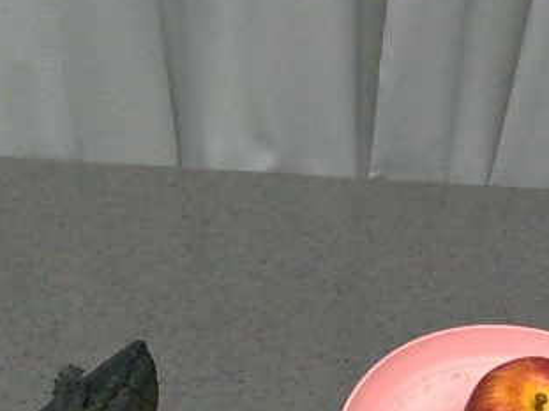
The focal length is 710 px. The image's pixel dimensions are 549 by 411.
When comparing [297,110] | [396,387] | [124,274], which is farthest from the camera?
[297,110]

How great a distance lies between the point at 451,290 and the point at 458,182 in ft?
0.646

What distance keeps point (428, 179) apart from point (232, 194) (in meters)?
0.205

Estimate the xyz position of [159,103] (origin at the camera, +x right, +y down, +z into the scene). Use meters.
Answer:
(-0.113, -0.102, 0.739)

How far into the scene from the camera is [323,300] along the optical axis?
56.5 centimetres

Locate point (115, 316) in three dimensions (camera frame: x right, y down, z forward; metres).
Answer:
(-0.120, 0.086, 0.558)

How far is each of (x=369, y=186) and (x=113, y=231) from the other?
25.5cm

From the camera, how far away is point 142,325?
1.790ft

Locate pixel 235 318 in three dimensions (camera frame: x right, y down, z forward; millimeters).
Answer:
(-29, 87, 549)

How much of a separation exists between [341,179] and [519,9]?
24.3cm

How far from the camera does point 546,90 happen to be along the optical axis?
2.143 ft

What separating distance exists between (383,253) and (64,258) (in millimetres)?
274

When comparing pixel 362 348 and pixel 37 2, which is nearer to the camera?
pixel 362 348

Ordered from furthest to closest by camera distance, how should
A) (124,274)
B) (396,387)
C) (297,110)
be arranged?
(297,110) → (124,274) → (396,387)

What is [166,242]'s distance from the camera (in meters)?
0.644

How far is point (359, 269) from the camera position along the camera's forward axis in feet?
1.966

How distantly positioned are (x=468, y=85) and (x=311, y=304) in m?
0.281

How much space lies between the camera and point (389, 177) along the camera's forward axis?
73.7 cm

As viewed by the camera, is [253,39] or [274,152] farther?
[274,152]

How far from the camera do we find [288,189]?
0.725 m

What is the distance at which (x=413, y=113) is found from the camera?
27.35 inches

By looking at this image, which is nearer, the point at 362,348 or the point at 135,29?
the point at 362,348

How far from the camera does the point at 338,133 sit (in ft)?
2.366
